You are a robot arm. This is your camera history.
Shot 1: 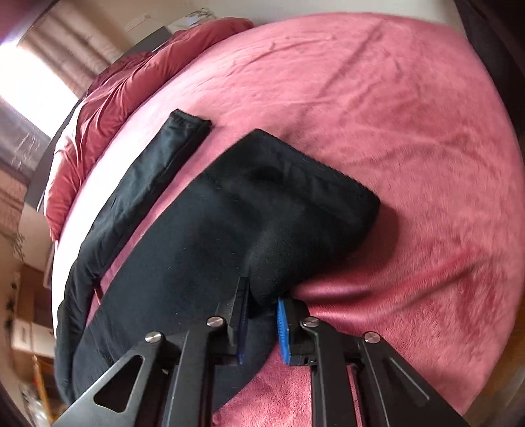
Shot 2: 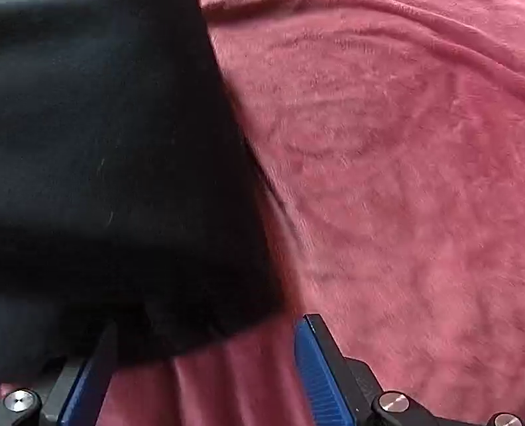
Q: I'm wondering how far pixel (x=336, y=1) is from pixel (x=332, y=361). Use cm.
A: It's about 20.6 cm.
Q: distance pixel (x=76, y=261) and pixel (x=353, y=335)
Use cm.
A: It comes to 10.2 cm.
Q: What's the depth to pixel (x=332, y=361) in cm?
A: About 9.3 cm.
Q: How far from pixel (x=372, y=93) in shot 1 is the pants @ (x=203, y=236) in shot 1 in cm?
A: Close to 23.3 cm.
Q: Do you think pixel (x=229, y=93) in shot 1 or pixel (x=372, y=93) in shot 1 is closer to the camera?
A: Should be pixel (x=372, y=93) in shot 1.
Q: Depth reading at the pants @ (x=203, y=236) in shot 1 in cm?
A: Somewhere near 15.0 cm.
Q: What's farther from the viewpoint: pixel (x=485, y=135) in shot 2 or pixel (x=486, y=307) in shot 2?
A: My answer is pixel (x=485, y=135) in shot 2.
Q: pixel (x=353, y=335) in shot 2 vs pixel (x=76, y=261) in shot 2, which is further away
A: Pixel (x=353, y=335) in shot 2, I'd say.
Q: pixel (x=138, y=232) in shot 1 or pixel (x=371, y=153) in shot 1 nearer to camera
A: Pixel (x=371, y=153) in shot 1 is in front.
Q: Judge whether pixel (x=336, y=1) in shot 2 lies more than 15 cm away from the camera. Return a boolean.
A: true
